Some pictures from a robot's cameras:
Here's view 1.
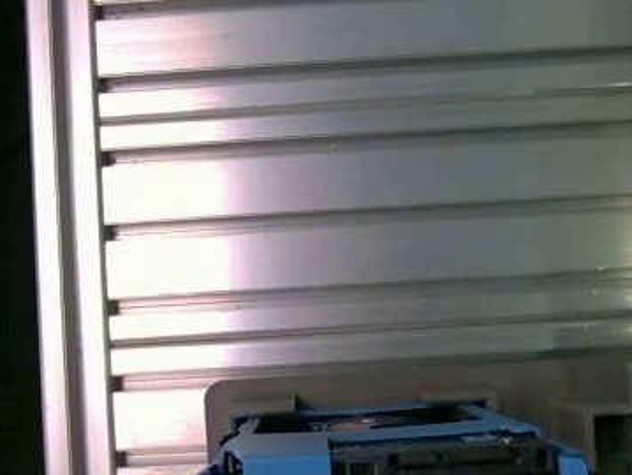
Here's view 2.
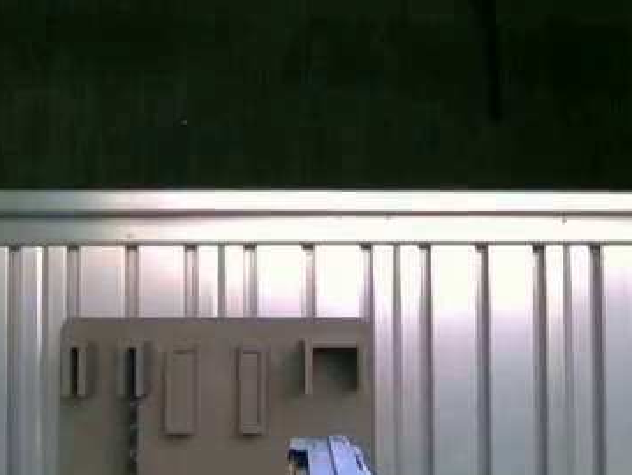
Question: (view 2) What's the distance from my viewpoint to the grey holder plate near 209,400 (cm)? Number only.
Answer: 44.8

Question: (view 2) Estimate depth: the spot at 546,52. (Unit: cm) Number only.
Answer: 139.1

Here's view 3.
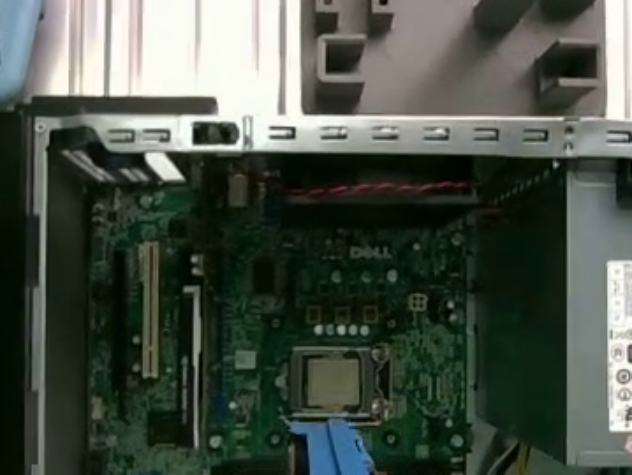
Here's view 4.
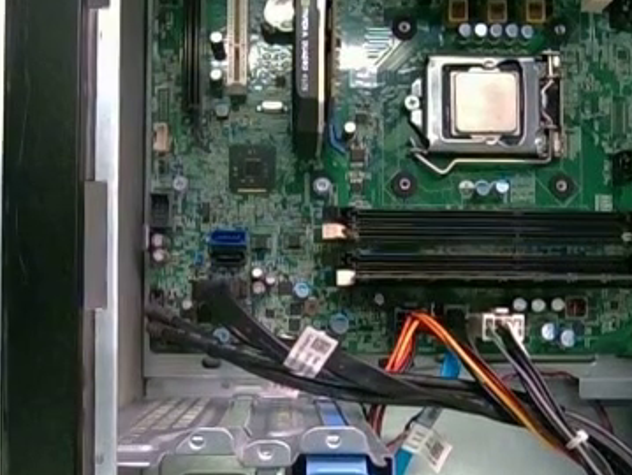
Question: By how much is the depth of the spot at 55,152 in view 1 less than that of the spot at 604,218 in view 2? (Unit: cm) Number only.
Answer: 11.7

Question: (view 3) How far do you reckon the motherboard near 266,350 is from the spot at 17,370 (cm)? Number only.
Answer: 18.5

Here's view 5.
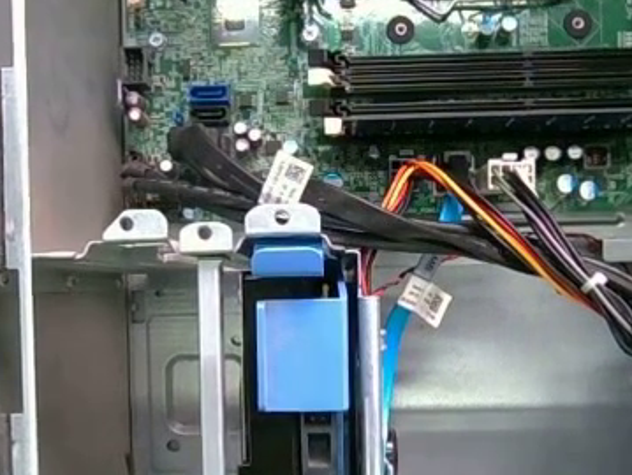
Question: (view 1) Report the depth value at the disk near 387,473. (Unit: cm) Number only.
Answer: 20.5

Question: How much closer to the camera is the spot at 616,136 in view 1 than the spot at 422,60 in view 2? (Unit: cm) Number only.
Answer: 99.0

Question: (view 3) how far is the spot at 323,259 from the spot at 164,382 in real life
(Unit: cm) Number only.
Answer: 12.9

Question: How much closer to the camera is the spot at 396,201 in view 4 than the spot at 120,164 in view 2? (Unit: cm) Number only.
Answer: 97.8

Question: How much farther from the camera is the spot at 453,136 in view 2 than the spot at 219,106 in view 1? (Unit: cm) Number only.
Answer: 97.5

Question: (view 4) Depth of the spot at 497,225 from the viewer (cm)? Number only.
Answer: 32.5

